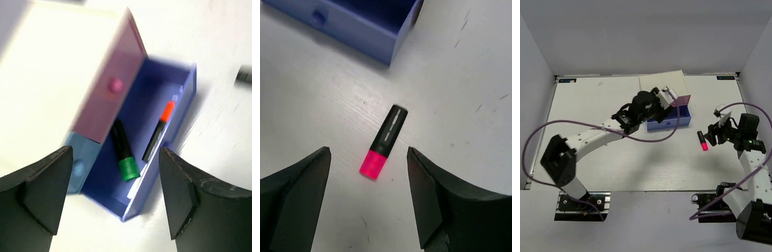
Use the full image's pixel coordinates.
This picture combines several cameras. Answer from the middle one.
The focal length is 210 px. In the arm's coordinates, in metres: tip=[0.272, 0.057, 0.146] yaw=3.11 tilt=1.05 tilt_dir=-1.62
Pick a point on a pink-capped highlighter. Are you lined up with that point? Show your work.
Pink-capped highlighter: at (385, 140)
Spot straight below the gripper: (369, 156)
Offset right in the picture ≈ 0.020 m
Offset up in the picture ≈ 0.022 m
Picture right, in the arm's axes = (cos(yaw), sin(yaw)) = (cos(3.11), sin(3.11)) = (-1.000, 0.032)
Picture up, in the arm's axes = (-sin(yaw), cos(yaw)) = (-0.032, -1.000)
Move = offset right * picture right + offset up * picture up = 0.020 * (-1.000, 0.032) + 0.022 * (-0.032, -1.000) = (-0.021, -0.021) m
Goal = tip + move = (0.272, 0.057) + (-0.021, -0.021) = (0.251, 0.036) m
Distance to move = sqrt((-0.021)^2 + (-0.021)^2) = 0.030 m
Lined up (within 0.02 m)? 0.030 >= 0.02, so no
